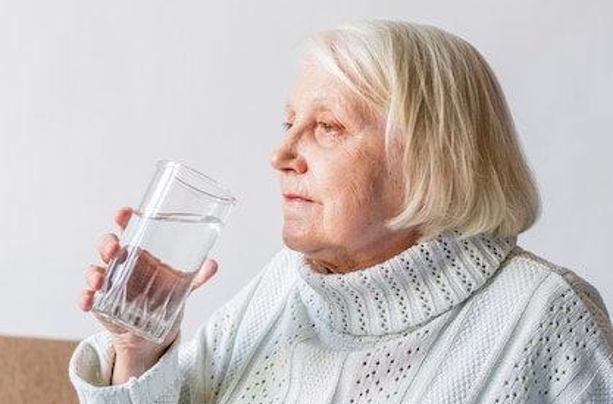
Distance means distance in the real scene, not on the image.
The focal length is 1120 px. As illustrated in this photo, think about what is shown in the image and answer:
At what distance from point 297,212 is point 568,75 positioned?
38.9 inches

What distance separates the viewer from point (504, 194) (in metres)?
1.38

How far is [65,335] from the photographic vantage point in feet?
7.80

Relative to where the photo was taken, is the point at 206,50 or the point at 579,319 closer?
the point at 579,319

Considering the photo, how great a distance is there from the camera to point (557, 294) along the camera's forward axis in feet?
4.32

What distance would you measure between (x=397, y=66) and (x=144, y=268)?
385 millimetres

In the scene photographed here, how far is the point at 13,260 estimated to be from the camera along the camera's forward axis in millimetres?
2388

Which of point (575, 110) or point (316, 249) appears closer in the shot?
point (316, 249)

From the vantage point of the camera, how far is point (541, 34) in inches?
85.2

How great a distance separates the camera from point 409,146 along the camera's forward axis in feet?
4.40

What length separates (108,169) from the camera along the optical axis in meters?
2.34

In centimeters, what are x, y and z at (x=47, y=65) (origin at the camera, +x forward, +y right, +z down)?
(235, -55, -29)

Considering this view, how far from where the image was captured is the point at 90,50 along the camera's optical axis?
2.34m

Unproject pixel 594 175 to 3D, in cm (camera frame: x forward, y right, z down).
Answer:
(214, 55, -5)

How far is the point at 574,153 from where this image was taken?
2151mm

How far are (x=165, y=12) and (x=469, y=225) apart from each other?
114cm

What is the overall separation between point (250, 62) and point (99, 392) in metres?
1.05

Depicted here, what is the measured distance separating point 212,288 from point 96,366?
0.89 metres

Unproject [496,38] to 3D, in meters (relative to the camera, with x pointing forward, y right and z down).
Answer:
(2.18, 0.37, -0.32)

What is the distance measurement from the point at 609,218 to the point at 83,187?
1.08 meters

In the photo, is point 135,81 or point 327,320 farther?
point 135,81
